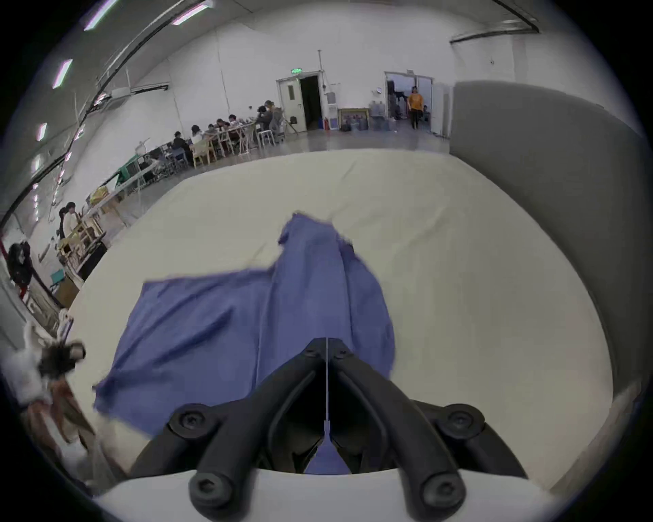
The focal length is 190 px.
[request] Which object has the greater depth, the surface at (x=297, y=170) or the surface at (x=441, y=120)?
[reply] the surface at (x=441, y=120)
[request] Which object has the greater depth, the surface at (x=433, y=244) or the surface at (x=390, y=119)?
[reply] the surface at (x=390, y=119)
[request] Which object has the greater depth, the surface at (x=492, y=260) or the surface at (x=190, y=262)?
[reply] the surface at (x=190, y=262)
